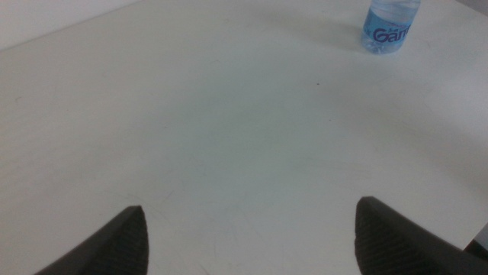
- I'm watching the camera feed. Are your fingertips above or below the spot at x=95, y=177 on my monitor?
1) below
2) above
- 1
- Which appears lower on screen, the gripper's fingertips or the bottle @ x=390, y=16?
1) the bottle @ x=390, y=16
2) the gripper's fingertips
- 2
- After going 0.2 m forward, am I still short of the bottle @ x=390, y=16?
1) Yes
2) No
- 1
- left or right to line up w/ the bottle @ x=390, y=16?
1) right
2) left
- 1
